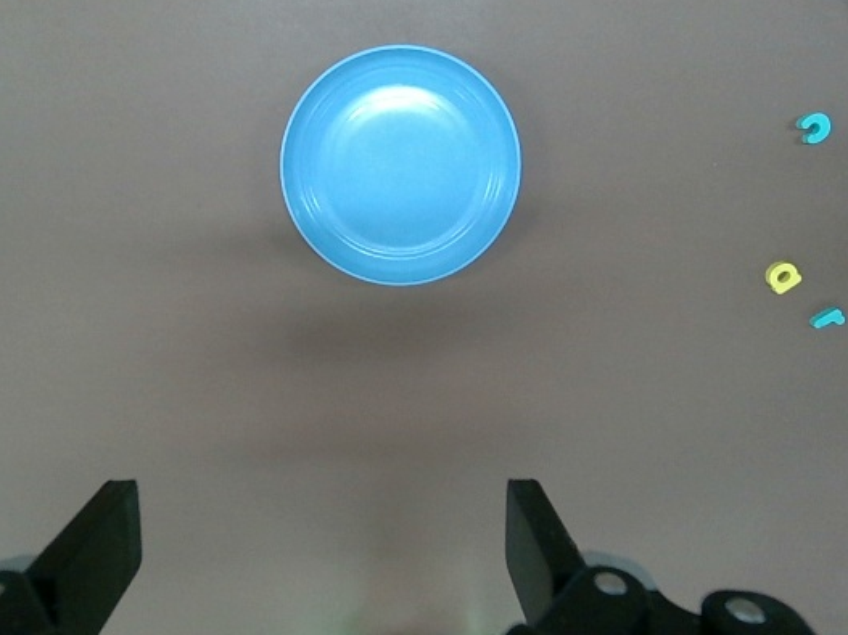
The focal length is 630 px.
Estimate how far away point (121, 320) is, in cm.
57.3
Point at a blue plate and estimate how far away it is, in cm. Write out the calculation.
Pixel: (399, 153)
Edges: (280, 164), (520, 164)
Size in pixels = 520 - 280 = 240 px
True size ~ 19.6 cm
Depth = focal length * true size / size in pixels = 630 * 19.6 / 240 = 51.5 cm
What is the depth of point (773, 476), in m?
0.605
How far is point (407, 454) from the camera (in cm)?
60.3
